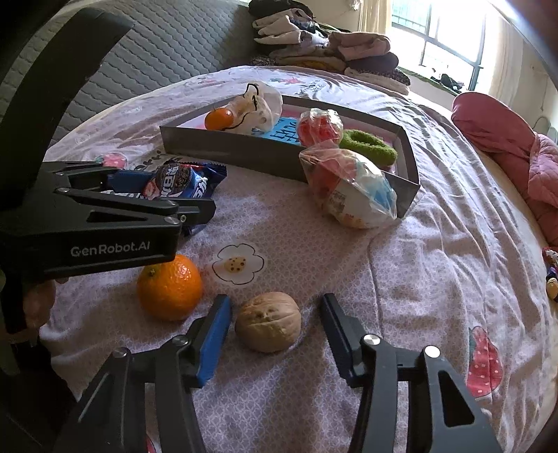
Q: the spot at [375, 139] vs the spot at [318, 67], which is further away
A: The spot at [318, 67]
Q: Tell me how far into the scene the spot at [209, 227] sits, measured from the camera.
A: Approximately 15.2 centimetres
Q: which one is more distant the spot at [403, 207] or the spot at [353, 276]
A: The spot at [403, 207]
Q: How far from the camera would you say the spot at [447, 192] is?
A: Approximately 21.3 centimetres
Q: So how far is the spot at [177, 287] from the spot at [447, 192]?
A: Approximately 31.5 centimetres
Q: What's the camera depth reading for the spot at [177, 287]?
A: Approximately 10.2 centimetres
